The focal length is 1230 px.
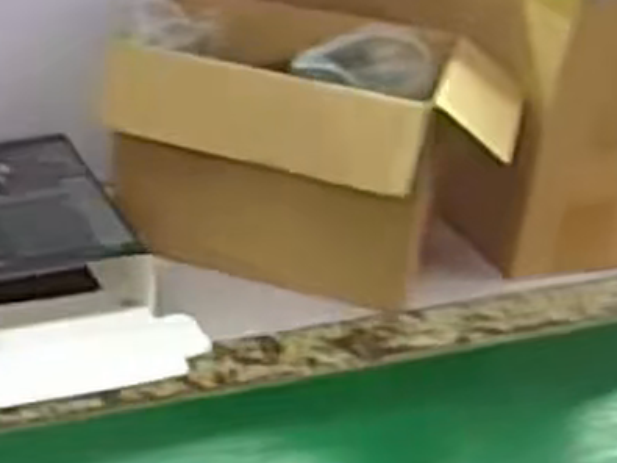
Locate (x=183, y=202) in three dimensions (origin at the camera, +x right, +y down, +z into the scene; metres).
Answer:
(-0.089, -0.021, 0.876)

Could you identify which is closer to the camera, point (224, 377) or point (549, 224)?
point (224, 377)

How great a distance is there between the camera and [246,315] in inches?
34.36

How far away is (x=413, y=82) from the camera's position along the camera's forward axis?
0.884m

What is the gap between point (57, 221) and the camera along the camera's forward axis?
2.852ft

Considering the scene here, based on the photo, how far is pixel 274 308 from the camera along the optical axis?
88.0 centimetres

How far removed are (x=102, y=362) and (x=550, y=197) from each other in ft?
1.181

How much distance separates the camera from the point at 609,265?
1.006m

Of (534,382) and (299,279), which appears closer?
(299,279)

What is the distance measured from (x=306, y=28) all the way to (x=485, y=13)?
13.6 cm

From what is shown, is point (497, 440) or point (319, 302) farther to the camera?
point (497, 440)

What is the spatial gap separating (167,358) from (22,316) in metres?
0.111

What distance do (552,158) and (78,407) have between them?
15.46 inches

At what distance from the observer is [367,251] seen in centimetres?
85.8

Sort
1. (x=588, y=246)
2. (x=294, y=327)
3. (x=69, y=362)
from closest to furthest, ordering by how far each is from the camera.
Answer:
(x=69, y=362) → (x=294, y=327) → (x=588, y=246)

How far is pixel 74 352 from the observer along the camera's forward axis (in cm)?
80.2

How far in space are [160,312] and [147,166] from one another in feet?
0.343

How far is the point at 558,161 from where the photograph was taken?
0.917m

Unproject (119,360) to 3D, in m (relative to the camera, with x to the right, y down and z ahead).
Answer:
(-0.123, 0.084, 0.797)

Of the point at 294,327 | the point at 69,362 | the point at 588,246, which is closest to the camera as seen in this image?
the point at 69,362

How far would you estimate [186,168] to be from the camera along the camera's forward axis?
857 mm

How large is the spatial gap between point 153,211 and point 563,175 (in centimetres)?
30.4

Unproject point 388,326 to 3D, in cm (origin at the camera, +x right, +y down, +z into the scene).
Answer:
(5.6, 6.7, 87.8)
